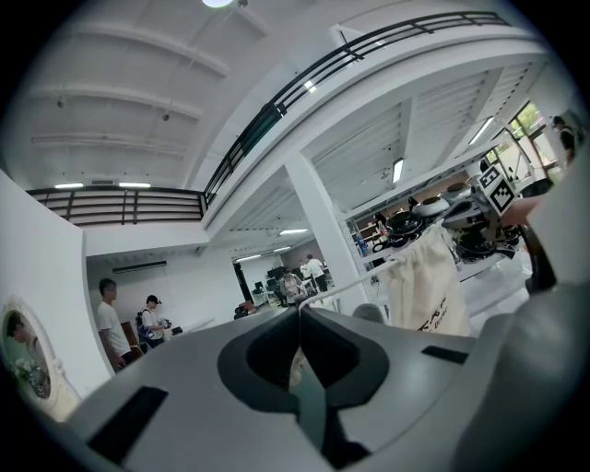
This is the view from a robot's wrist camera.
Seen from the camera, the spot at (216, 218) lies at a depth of 233 cm.
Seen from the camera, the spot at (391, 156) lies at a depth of 225 cm.
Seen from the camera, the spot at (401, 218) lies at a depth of 105 cm.
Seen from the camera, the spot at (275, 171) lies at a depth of 149 cm.
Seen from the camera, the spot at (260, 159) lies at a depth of 155 cm.
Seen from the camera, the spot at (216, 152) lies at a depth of 408 cm.
